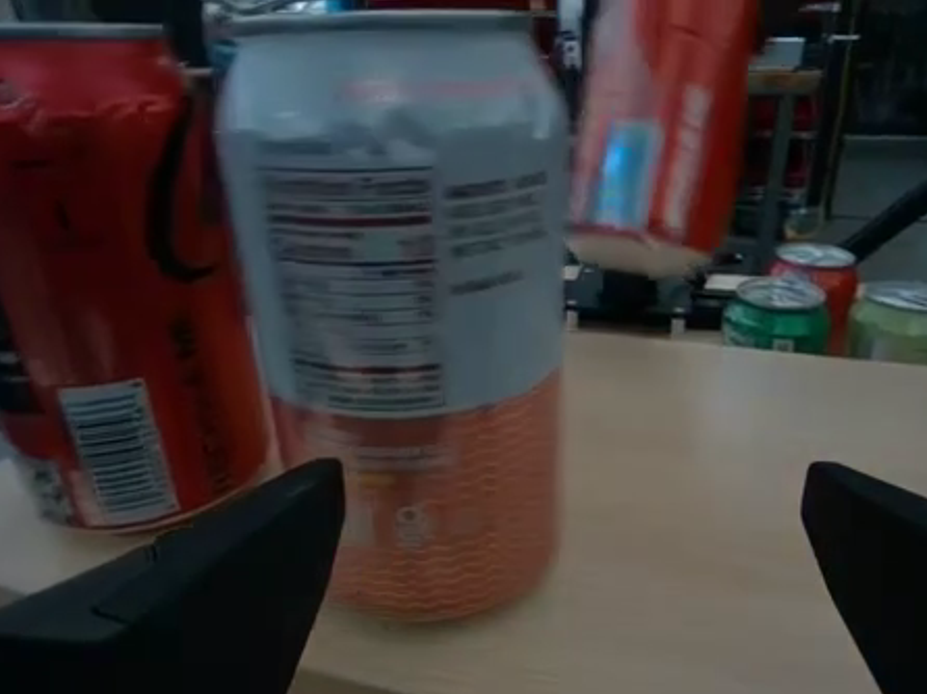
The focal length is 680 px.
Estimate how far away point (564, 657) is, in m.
0.150
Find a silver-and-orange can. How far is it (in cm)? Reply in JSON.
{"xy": [404, 310], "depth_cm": 11.6}
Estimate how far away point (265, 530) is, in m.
0.079
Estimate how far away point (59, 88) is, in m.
0.134
